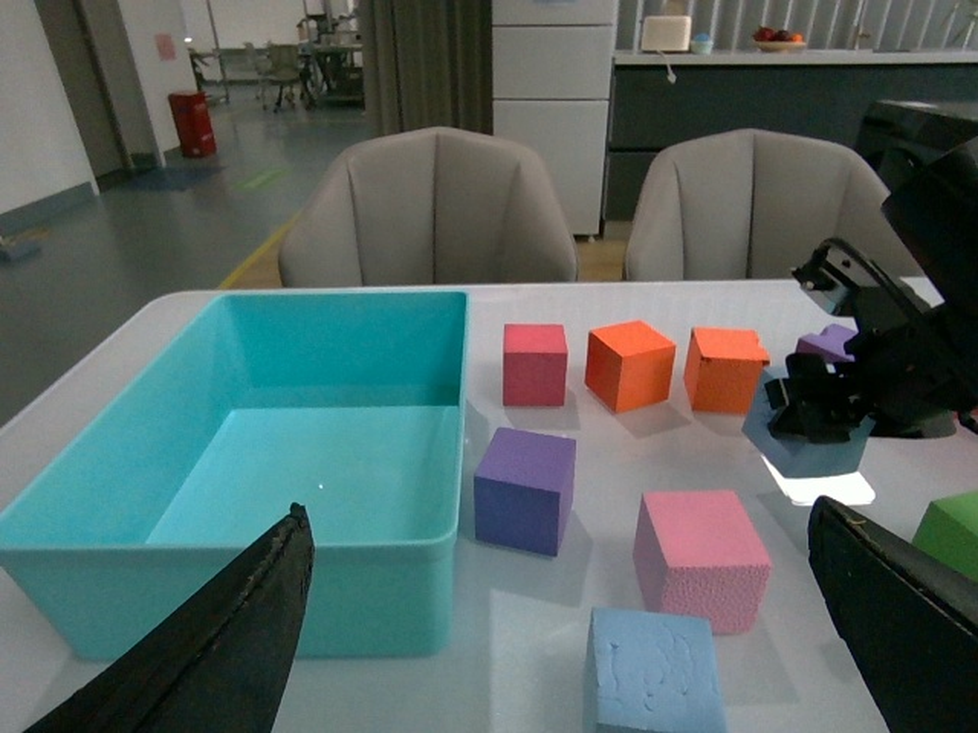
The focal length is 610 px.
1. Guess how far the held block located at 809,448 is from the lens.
0.397 m
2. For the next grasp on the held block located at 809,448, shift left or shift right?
right
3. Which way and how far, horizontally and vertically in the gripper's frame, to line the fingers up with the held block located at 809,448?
right by 0.201 m, down by 0.170 m
